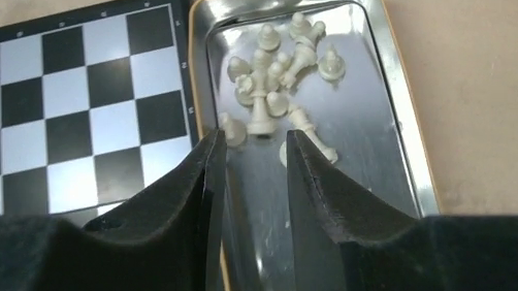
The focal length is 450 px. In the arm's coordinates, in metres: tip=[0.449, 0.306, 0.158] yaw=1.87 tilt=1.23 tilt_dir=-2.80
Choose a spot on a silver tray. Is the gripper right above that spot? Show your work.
Silver tray: pixel (362, 114)
Spot straight below the gripper: (286, 190)
Gap right in the image ≈ 0.051 m
Gap up in the image ≈ 0.047 m
Image right, in the arm's axes = (cos(yaw), sin(yaw)) = (cos(1.87), sin(1.87)) = (-0.295, 0.956)
Image up, in the arm's axes = (-sin(yaw), cos(yaw)) = (-0.956, -0.295)
Move = gap right * image right + gap up * image up = 0.051 * (-0.295, 0.956) + 0.047 * (-0.956, -0.295) = (-0.060, 0.035) m
Goal = tip + move = (0.449, 0.306) + (-0.060, 0.035) = (0.389, 0.341) m
Length of the move = sqrt((-0.060)^2 + 0.035^2) = 0.069 m
Lined up (within 0.02 m)? 0.069 >= 0.02, so no
